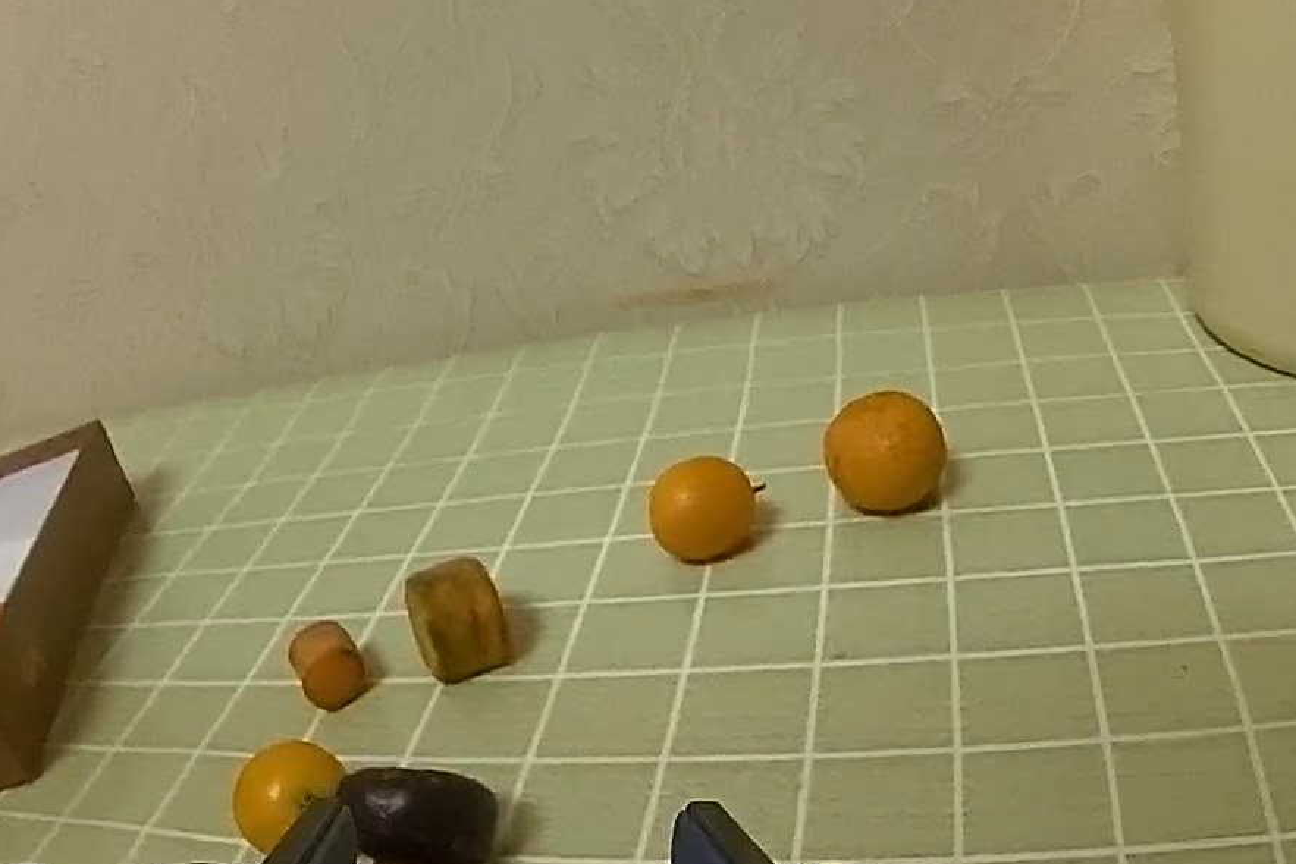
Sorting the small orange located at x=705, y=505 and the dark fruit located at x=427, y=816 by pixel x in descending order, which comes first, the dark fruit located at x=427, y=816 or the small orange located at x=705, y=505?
The small orange
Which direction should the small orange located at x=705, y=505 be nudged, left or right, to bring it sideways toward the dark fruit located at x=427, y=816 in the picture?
Left
